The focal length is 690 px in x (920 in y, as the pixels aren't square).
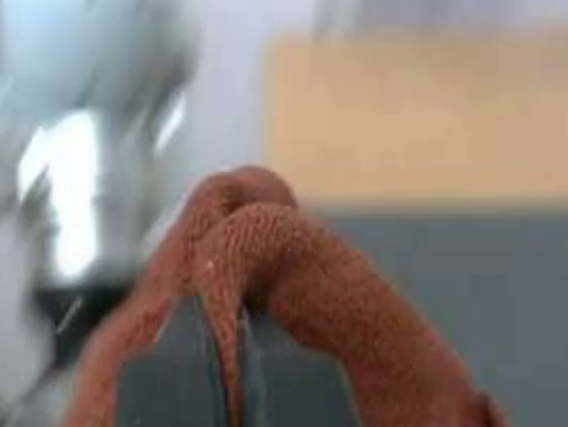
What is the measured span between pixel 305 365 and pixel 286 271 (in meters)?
0.03

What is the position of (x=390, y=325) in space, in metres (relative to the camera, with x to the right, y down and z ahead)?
(0.021, 0.018, 0.149)

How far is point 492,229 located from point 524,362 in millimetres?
123

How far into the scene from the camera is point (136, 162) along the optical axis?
384 millimetres

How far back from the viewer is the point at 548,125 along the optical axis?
632 mm

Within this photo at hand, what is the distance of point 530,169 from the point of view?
1.814ft

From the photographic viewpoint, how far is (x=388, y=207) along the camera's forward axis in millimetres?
496

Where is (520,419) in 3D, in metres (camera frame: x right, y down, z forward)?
(0.102, 0.069, 0.321)

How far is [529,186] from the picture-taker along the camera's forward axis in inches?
20.81

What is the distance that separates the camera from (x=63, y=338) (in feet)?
1.12

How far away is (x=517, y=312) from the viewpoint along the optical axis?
0.39 m

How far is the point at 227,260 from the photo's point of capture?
0.446 feet

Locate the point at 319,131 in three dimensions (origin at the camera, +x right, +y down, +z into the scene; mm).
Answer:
(27, -52, 623)

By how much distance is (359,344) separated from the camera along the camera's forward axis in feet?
0.48

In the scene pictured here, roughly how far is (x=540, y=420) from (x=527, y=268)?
0.12m
